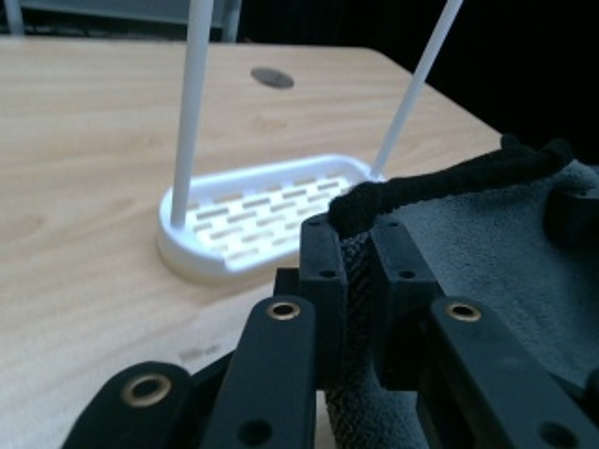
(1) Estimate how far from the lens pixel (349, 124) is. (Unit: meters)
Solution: It's about 0.416 meters away.
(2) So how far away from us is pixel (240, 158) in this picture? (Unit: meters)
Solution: Close to 0.323 meters.
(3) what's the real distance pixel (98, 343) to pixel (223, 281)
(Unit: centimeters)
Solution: 6.7 centimeters or so.
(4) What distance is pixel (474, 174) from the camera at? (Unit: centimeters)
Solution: Approximately 15.1 centimeters.
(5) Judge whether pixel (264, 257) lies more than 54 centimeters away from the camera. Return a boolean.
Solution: False
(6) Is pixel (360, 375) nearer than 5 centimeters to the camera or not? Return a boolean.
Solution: False
